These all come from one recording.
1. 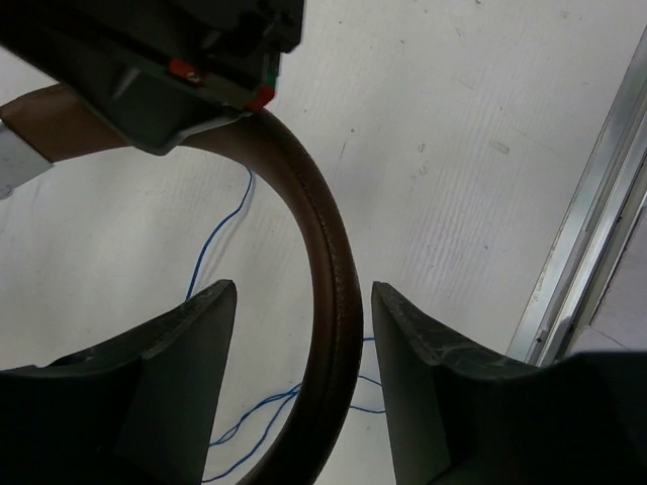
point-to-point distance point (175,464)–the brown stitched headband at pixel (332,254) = 6.6 cm.
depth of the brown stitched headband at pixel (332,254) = 11.4 cm.
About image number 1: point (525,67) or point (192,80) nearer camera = Point (192,80).
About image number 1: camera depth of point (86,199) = 29.2 cm.
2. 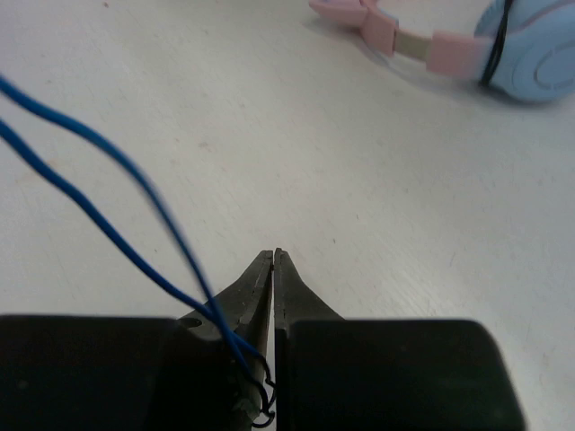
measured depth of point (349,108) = 25.9 cm.
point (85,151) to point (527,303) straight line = 28.9 cm.
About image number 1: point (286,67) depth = 27.3 cm.
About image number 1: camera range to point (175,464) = 9.2 cm.
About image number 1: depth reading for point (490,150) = 26.6 cm.
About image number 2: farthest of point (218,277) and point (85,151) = Point (85,151).
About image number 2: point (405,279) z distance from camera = 19.7 cm.
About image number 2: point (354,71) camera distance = 27.9 cm.
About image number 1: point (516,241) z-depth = 26.9 cm.
